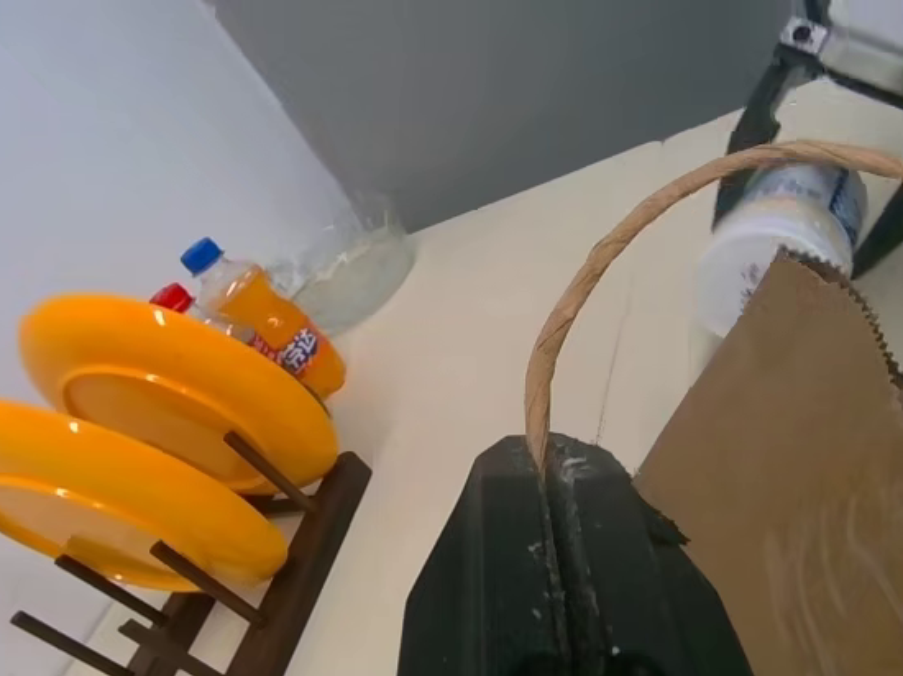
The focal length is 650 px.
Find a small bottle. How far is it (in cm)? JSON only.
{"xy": [238, 294], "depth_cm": 51.7}
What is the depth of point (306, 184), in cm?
80.4
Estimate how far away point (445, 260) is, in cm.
65.3
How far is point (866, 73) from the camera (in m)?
0.236
